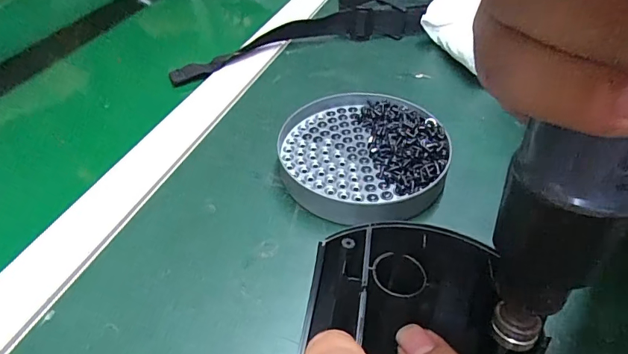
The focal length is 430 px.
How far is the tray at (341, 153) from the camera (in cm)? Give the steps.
Edges: (277, 156), (451, 156)
Actual size ≈ 11.8 cm
Size in the image = 451 − 277 = 174 px
Depth = focal length × actual size ÷ size in the image = 430 × 11.8 ÷ 174 = 29.2 cm
